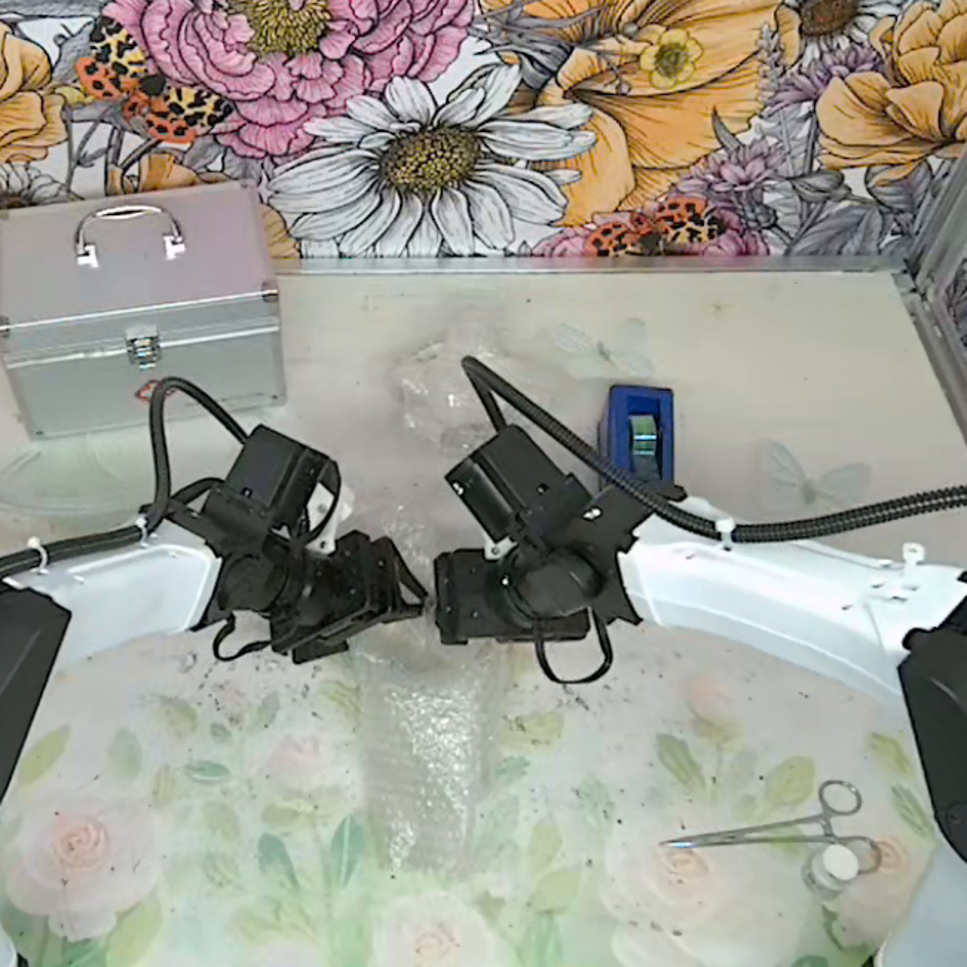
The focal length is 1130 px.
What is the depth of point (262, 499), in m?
0.77
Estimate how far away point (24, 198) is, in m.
1.21
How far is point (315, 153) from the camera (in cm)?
116.1
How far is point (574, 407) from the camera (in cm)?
113.9
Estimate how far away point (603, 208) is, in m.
1.23
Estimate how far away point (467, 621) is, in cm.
81.2
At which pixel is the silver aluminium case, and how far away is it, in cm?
(95, 303), 99.8 cm
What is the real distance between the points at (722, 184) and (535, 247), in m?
0.21
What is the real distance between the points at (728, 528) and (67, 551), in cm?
35.1
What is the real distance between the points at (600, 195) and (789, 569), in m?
0.70
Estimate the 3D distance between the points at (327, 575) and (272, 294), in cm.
28.1
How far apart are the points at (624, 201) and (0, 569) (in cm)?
86.1
